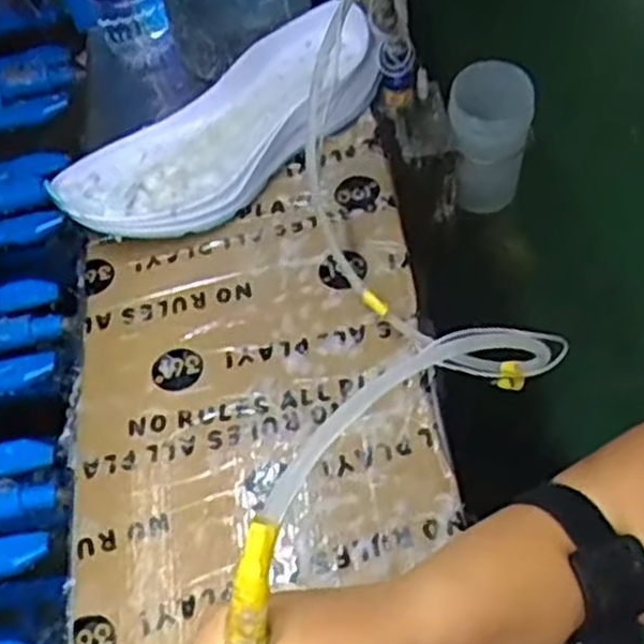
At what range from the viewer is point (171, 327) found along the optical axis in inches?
23.69

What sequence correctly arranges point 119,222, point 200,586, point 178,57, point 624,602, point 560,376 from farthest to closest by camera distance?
point 560,376
point 178,57
point 119,222
point 200,586
point 624,602

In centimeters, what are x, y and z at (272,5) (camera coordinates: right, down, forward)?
(-3.8, -24.6, 68.8)

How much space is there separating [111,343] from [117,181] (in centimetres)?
12.7

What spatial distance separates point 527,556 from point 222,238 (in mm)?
368

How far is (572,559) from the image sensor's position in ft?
1.146

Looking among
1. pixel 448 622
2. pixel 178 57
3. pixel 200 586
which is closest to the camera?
pixel 448 622

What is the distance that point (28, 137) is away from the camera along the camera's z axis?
873mm

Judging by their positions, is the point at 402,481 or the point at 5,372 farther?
the point at 5,372

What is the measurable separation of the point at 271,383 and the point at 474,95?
14.06 inches

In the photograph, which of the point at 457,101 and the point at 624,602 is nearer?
the point at 624,602

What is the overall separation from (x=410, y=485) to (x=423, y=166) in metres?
0.374

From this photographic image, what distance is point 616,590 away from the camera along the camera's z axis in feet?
1.134

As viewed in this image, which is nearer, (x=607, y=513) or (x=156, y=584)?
(x=607, y=513)

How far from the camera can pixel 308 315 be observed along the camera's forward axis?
0.592m

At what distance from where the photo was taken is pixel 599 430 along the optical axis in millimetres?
1464

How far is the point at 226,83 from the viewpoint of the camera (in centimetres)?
67.7

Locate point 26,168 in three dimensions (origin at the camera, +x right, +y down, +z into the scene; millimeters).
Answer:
(-256, -132, 764)

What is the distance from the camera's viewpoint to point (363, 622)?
1.006 ft

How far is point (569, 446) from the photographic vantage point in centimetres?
144.8

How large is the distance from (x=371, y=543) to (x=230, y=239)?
25.8cm

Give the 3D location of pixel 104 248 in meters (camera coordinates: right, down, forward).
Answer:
(-0.158, -0.053, 0.636)
